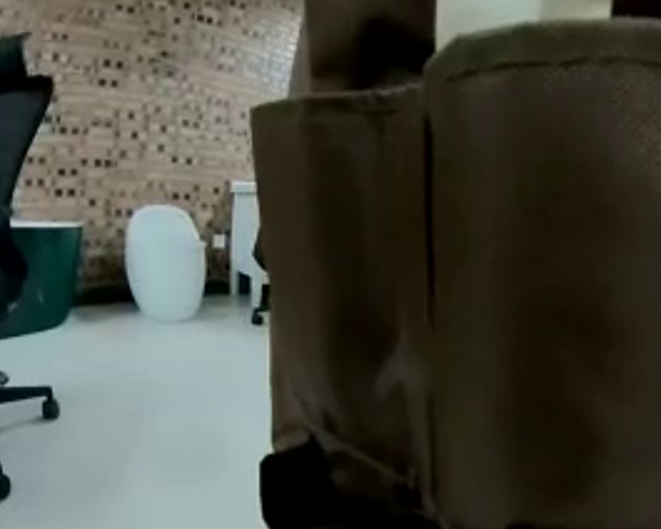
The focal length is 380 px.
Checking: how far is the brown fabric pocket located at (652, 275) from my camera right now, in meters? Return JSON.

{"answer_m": 0.05}

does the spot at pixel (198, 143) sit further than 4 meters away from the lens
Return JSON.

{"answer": false}

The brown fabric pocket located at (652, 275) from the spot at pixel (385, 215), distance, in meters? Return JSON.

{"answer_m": 0.10}

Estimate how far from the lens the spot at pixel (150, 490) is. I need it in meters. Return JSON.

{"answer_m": 0.85}

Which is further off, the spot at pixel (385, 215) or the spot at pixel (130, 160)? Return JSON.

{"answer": "spot at pixel (130, 160)"}

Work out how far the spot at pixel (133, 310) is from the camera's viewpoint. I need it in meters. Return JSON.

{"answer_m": 2.31}

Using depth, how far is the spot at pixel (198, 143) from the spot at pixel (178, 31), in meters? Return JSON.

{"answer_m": 0.74}

